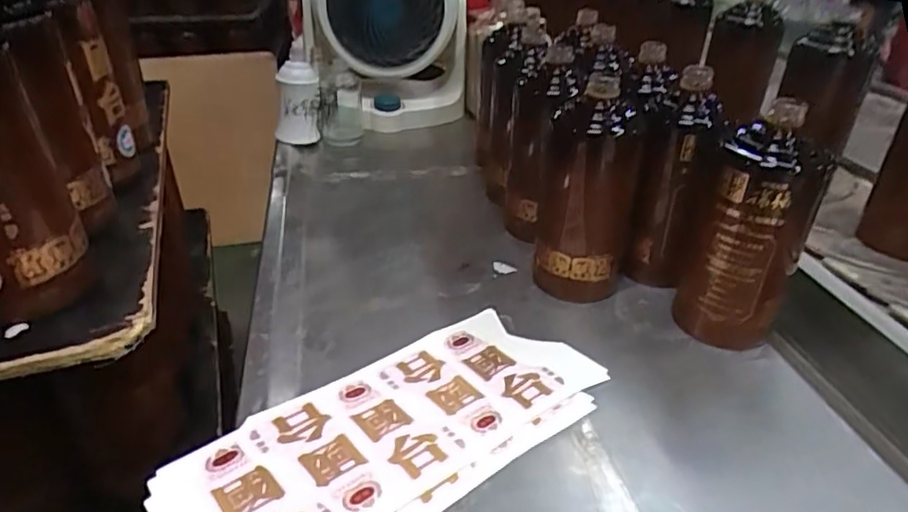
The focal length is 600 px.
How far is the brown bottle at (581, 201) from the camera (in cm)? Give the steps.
Edge pixels: (606, 74), (565, 301)
Actual span ≈ 20.4 cm
Apparent span = √((606 - 565)² + (301 - 74)²) = 231 px
Depth = focal length × actual span / apparent span = 600 × 20.4 / 231 = 53.0 cm
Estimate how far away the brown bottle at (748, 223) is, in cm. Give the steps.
Edge pixels: (794, 99), (716, 347)
Actual span ≈ 20.9 cm
Apparent span = √((794 - 716)² + (347 - 99)²) = 260 px
Depth = focal length × actual span / apparent span = 600 × 20.9 / 260 = 48.2 cm
